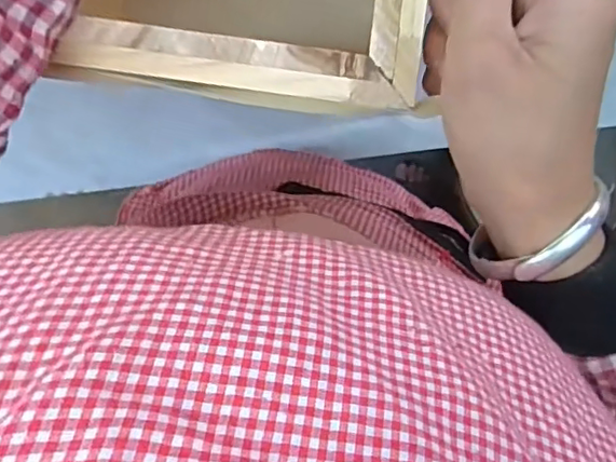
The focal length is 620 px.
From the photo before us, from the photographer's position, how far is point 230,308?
16.5cm

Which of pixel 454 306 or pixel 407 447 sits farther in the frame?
pixel 454 306

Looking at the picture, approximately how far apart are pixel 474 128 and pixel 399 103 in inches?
1.32

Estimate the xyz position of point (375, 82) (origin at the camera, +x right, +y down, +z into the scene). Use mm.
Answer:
(26, -55, 227)

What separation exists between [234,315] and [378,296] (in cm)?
4.5

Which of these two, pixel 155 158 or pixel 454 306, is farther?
pixel 155 158

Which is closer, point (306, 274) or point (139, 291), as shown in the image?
point (139, 291)

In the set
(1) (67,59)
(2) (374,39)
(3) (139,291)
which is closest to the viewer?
(3) (139,291)

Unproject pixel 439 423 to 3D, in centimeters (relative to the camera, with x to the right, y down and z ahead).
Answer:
(3.3, 4.8, 15.1)

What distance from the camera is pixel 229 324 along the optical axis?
0.523ft

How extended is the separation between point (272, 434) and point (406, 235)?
0.190 metres

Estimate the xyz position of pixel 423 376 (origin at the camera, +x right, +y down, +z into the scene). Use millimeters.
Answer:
(31, 39, 162)

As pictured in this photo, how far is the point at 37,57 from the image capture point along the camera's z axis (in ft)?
0.731

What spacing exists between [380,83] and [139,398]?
0.140 meters

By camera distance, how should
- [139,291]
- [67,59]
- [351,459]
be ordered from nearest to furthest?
[351,459], [139,291], [67,59]

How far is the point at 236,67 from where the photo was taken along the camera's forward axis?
0.237 meters

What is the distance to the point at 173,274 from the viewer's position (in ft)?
0.579

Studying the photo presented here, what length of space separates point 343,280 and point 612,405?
129 millimetres

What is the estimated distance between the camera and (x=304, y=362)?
154 millimetres

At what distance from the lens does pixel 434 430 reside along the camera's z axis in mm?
149

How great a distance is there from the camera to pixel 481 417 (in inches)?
6.16

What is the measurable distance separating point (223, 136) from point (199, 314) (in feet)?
1.577

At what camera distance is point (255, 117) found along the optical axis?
62.0 cm
